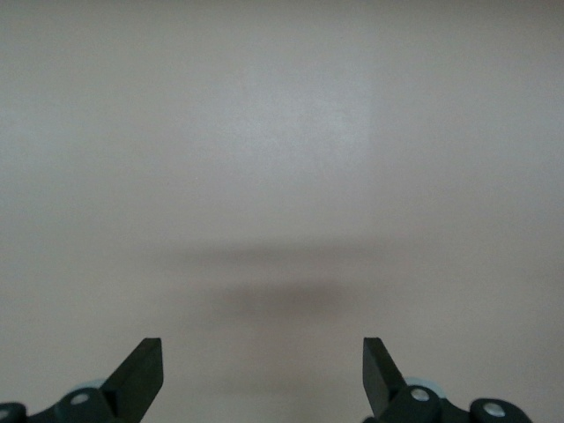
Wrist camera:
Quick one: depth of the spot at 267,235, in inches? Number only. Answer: 21.1
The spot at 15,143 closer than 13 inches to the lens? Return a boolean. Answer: false
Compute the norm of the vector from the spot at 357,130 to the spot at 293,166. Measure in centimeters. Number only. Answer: 10.9
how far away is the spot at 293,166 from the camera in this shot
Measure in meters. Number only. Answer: 0.520
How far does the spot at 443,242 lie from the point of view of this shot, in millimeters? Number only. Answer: 534
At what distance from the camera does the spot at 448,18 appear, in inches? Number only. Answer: 19.5
